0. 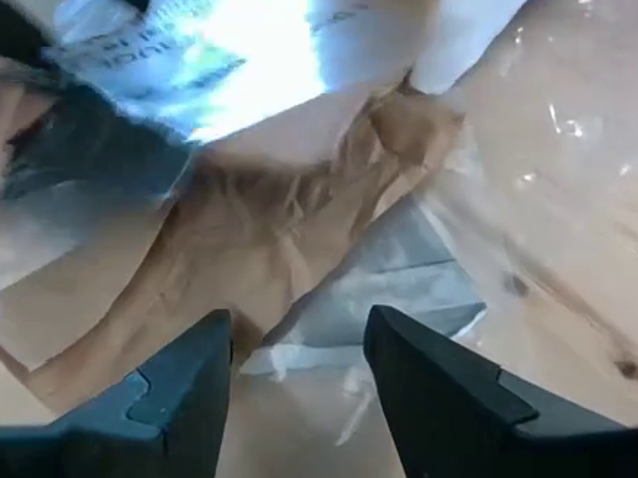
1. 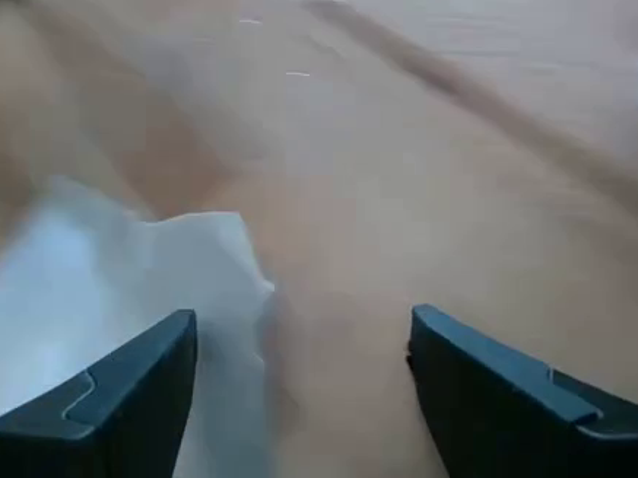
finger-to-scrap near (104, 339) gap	6 cm
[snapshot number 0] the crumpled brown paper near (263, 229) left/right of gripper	left
